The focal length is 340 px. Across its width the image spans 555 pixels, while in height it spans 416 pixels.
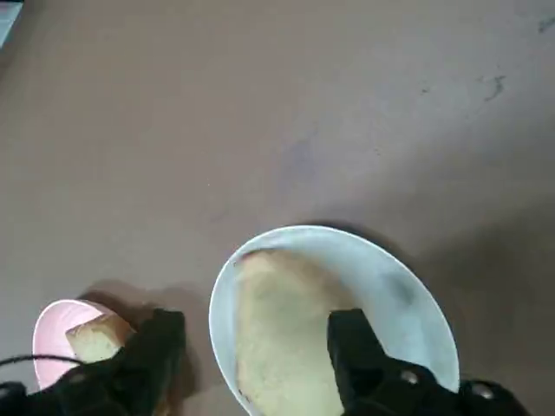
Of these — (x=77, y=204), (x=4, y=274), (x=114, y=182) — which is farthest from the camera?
(x=4, y=274)

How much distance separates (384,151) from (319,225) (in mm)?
65

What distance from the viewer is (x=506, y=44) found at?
18.3 centimetres

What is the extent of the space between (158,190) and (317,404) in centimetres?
21.9

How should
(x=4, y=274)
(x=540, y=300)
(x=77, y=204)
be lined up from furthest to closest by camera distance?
(x=4, y=274) > (x=77, y=204) > (x=540, y=300)

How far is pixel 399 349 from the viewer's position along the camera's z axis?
0.230 meters

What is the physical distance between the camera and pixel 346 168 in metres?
0.232

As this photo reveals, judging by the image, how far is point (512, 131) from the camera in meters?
0.188

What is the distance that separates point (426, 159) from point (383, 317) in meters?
0.111

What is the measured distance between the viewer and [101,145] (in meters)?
0.331

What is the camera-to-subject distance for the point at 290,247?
245 millimetres

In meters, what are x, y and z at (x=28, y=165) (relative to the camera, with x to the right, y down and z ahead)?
(-0.294, -0.053, 0.388)

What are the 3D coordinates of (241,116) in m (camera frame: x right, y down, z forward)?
(-0.030, -0.074, 0.260)

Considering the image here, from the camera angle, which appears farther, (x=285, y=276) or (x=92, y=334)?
(x=92, y=334)

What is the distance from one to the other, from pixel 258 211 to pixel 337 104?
0.100 metres

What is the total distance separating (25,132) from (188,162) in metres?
0.235

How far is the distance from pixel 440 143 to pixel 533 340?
0.132 m

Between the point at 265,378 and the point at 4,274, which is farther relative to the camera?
the point at 4,274

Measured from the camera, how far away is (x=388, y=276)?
22.4 centimetres

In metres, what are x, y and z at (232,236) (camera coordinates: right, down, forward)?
(-0.040, 0.021, 0.281)

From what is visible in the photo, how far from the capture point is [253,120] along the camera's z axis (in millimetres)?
256

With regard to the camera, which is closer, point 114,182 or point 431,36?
point 431,36

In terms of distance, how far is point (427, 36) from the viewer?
0.198 metres
